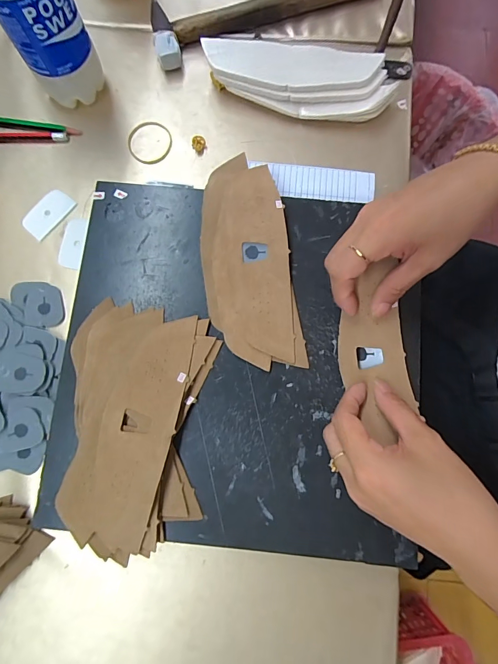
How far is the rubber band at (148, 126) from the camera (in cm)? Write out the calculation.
Endpoints: (127, 143), (172, 143)
Physical size ≈ 4.6 cm
Size in pixels = 172 - 127 = 45 px
Focal length ≈ 360 px
Depth = focal length · physical size / size in pixels = 360 · 4.6 / 45 = 36.8 cm
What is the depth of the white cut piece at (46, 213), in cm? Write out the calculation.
Endpoints: (28, 233), (66, 194)
Physical size ≈ 5.3 cm
Size in pixels = √((66 - 28)² + (233 - 194)²) = 54 px
Depth = focal length · physical size / size in pixels = 360 · 5.3 / 54 = 35.3 cm
